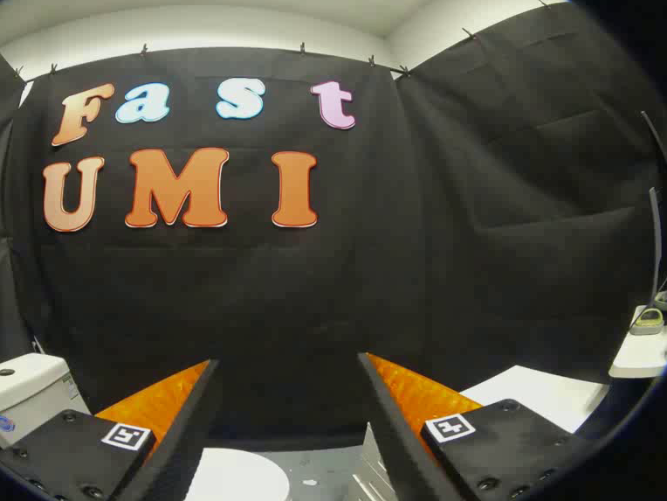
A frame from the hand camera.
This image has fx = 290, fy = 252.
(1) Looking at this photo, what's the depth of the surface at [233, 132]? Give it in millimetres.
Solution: About 1008 millimetres
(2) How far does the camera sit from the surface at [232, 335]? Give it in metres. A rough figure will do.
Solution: About 0.97 metres
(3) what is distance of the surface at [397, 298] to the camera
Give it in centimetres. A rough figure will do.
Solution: About 124 centimetres
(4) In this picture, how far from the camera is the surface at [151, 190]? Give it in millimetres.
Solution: About 871 millimetres
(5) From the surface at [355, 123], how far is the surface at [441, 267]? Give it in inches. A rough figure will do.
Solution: About 34 inches
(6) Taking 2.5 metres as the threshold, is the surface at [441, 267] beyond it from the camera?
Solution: No
